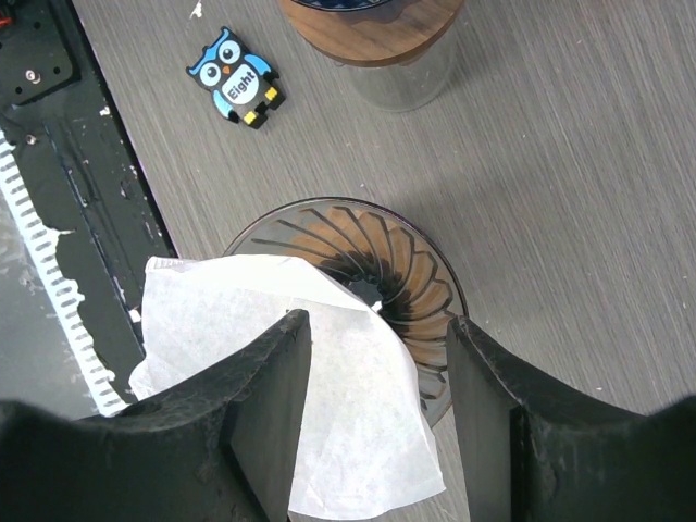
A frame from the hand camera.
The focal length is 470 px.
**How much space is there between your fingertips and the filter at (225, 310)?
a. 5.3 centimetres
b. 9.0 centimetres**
a

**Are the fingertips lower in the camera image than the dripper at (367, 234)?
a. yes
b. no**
a

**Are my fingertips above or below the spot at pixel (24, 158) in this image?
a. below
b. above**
a

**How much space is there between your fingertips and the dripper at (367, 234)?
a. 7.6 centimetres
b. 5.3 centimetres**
b

